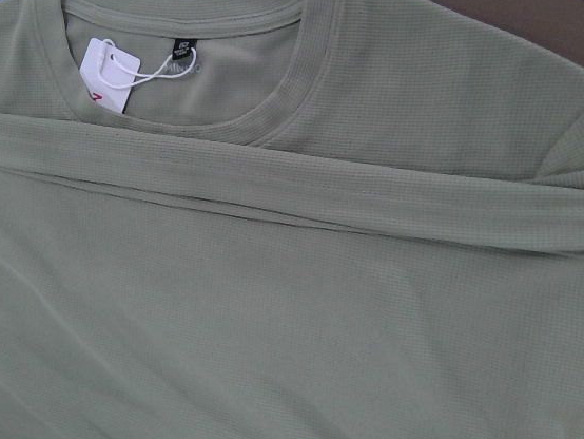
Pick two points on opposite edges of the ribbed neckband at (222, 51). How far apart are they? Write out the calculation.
Physical size ≈ 18.7 cm
Opposite edges: (48, 63), (329, 45)
Apparent size = √((329 - 48)² + (63 - 45)²) = 282 px
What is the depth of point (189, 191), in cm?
31.6
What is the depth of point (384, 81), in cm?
28.3
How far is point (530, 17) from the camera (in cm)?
26.2
